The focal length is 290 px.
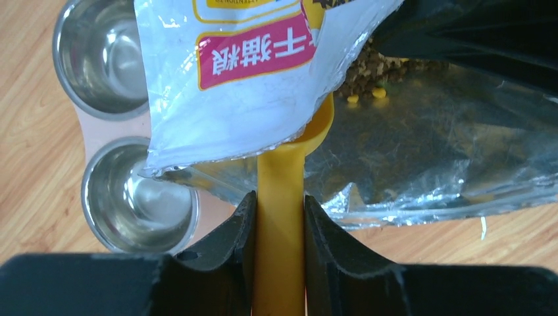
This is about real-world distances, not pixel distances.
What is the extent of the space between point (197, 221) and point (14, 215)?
0.296 metres

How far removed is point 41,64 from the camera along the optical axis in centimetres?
34.9

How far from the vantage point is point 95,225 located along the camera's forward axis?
304mm

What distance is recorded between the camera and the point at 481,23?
7.7cm

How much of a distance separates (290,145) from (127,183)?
27.2 cm

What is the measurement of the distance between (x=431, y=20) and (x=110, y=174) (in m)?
0.336

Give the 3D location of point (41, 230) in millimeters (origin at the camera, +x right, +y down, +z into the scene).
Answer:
(-328, 94, 379)

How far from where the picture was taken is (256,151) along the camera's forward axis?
0.118m

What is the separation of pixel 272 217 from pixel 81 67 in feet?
0.997

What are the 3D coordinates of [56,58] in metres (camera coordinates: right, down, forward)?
(-0.232, -0.104, 0.286)

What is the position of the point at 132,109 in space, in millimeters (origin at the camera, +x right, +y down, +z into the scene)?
(-155, -52, 289)

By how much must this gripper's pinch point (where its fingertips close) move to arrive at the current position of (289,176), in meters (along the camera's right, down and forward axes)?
(0.004, -0.010, -0.022)

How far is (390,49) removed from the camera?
0.110 m

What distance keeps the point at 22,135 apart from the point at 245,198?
1.334 feet

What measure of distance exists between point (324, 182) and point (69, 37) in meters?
0.297

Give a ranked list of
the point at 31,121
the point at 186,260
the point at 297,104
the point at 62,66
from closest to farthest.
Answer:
the point at 186,260 < the point at 297,104 < the point at 62,66 < the point at 31,121

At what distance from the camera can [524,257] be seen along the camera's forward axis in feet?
0.958

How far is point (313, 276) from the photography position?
90 millimetres

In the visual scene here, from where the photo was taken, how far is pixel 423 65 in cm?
22.1

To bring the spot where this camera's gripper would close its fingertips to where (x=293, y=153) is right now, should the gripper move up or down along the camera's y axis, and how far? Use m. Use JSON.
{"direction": "up", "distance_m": 0.021}

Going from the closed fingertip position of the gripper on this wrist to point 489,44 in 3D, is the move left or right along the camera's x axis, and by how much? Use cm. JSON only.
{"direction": "right", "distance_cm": 6.0}

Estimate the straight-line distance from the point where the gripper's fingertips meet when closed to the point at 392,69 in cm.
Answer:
14.9

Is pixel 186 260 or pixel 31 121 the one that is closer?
pixel 186 260

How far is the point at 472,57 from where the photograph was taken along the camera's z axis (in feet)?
0.334

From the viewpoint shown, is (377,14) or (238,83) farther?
(238,83)

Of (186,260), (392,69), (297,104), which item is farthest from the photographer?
(392,69)

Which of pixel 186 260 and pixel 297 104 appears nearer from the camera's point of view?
pixel 186 260
